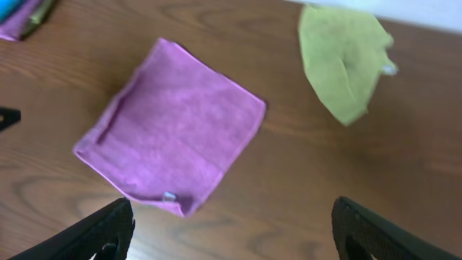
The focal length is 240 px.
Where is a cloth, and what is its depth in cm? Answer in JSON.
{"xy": [166, 141], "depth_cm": 46.1}
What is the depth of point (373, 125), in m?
0.479
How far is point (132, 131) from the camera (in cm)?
46.6
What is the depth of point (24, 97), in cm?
48.7
